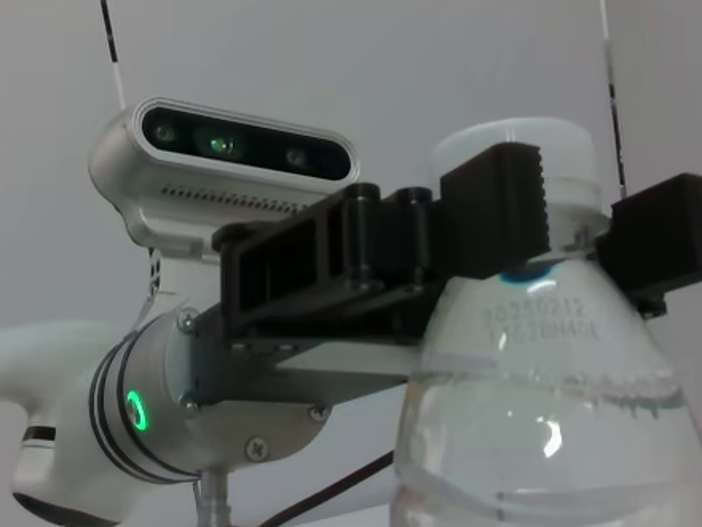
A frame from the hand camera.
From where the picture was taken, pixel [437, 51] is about 30.8 in away.
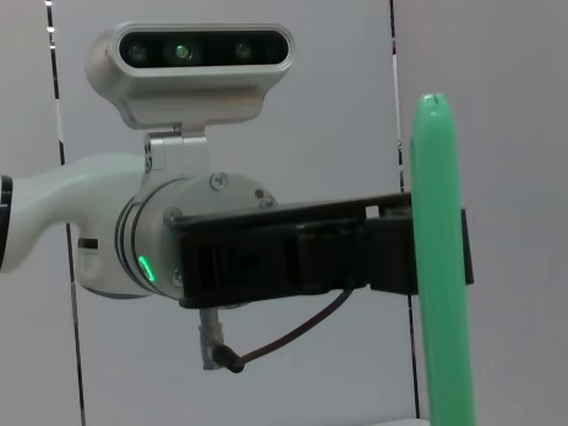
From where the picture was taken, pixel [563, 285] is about 26.7 in away.
